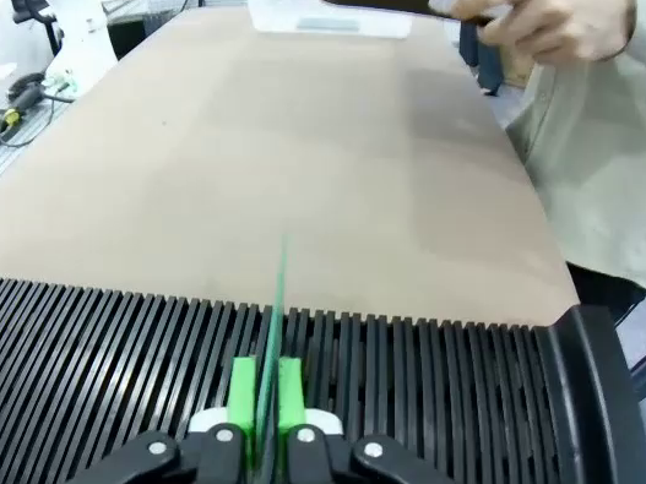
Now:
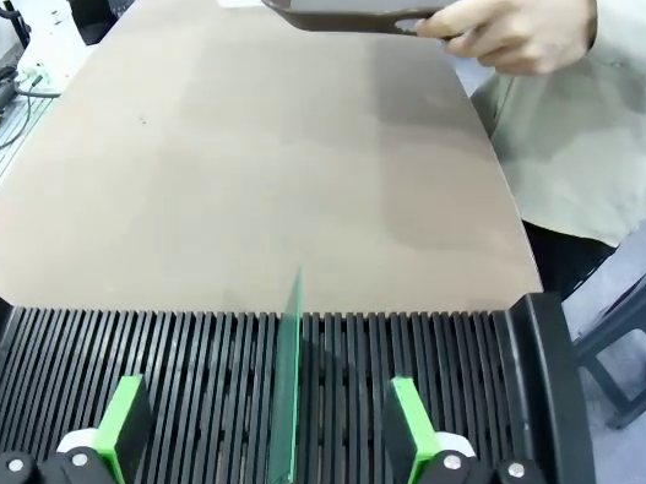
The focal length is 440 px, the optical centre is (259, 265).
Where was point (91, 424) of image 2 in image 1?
[46, 408]
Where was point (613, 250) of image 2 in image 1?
[644, 293]
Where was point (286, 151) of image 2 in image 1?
[310, 156]
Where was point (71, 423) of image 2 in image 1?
[25, 403]
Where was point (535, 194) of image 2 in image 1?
[565, 224]
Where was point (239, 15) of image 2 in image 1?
[273, 38]
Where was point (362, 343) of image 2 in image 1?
[384, 350]
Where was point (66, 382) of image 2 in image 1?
[29, 359]
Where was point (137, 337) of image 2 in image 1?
[118, 319]
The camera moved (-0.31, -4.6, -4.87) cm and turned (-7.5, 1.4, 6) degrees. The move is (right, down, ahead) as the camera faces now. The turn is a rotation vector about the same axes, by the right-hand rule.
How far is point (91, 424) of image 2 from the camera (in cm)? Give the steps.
Same point in image 1: (46, 408)
Lens distortion: too large to triangulate
Depth by eye ≈ 28.7 cm
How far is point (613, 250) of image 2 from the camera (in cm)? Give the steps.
Same point in image 1: (644, 293)
Lens distortion: too large to triangulate
Depth by eye ≈ 46.2 cm
